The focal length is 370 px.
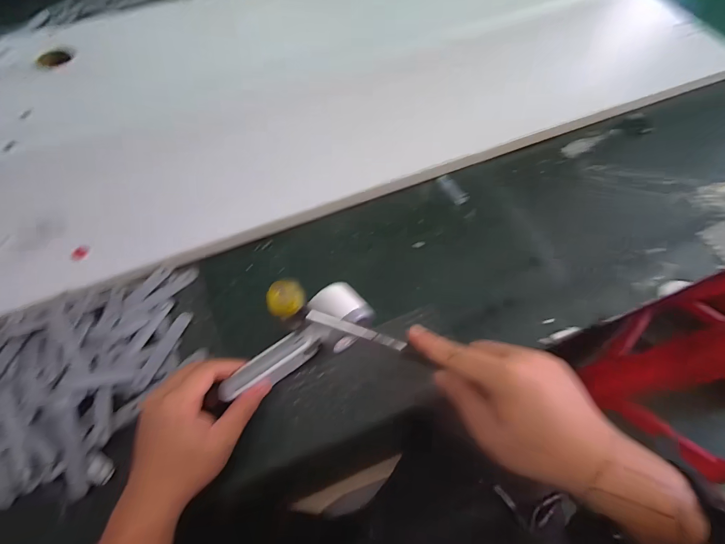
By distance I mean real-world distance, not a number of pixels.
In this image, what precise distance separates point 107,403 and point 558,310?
0.508 meters

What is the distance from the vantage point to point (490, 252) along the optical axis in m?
0.470

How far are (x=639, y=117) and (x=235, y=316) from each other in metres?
0.657

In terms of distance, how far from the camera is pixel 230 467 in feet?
1.152

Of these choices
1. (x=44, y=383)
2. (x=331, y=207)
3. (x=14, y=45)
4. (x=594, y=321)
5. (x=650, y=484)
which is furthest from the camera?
(x=14, y=45)

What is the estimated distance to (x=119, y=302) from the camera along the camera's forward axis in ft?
1.437

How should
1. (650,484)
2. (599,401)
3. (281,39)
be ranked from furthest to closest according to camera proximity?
(599,401) > (281,39) > (650,484)

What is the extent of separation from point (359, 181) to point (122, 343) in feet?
1.478

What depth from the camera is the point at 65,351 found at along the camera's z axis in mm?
392

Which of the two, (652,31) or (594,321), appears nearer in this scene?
(594,321)

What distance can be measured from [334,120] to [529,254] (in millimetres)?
393

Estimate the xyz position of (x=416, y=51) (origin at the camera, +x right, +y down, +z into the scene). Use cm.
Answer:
(9.3, -38.3, 63.8)

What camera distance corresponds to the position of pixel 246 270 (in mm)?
466

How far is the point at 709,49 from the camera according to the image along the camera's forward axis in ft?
1.988

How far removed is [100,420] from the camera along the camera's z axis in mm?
376

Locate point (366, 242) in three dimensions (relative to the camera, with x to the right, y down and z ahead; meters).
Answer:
(0.006, -0.039, 0.492)

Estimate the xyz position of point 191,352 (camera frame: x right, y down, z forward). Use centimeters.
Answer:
(-19.5, 9.1, 42.0)

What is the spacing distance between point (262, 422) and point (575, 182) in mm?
524

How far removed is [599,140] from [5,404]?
827 mm

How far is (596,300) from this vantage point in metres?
0.438

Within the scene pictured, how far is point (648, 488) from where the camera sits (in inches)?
9.49

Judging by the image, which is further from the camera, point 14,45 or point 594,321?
point 14,45

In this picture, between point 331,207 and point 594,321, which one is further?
point 331,207
